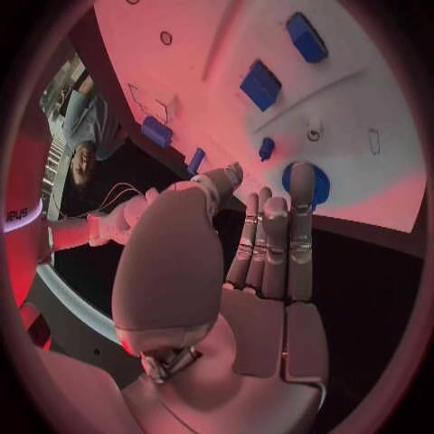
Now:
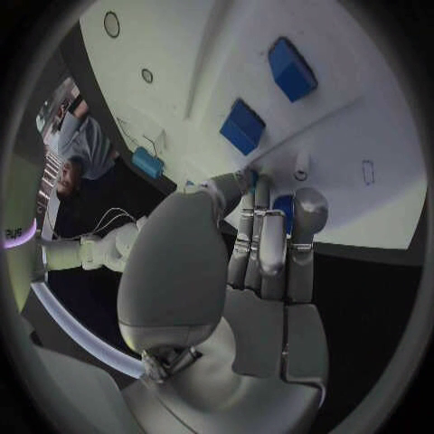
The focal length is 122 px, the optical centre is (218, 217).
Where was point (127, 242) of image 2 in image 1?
[136, 213]
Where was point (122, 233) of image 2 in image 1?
[130, 206]
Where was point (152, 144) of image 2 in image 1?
[164, 108]
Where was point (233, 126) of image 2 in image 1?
[254, 81]
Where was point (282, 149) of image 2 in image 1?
[296, 111]
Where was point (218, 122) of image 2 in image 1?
[235, 83]
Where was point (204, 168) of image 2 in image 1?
[217, 133]
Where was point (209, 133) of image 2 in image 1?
[225, 95]
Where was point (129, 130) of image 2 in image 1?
[141, 97]
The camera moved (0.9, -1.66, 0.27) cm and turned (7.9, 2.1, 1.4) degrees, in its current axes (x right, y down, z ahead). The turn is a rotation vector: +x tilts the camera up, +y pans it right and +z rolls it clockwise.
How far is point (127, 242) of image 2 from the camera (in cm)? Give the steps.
Same point in image 1: (136, 213)
Lens distortion: too large to triangulate
Estimated depth ≈ 25.4 cm
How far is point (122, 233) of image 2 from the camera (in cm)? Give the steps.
Same point in image 1: (130, 206)
Lens distortion: too large to triangulate
Estimated depth ≈ 25.9 cm
